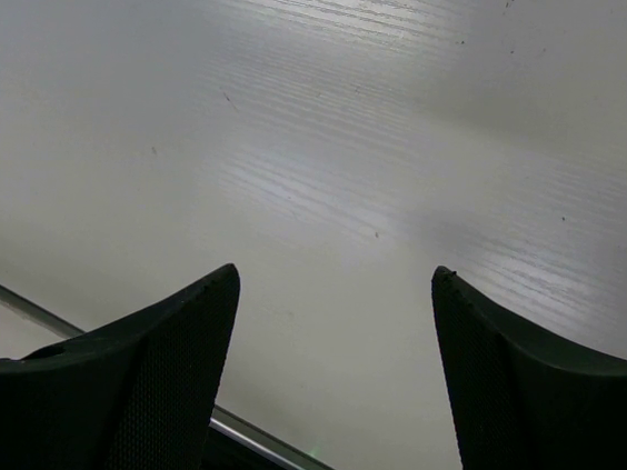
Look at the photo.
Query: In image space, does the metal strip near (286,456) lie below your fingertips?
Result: yes
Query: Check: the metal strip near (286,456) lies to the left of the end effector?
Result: yes
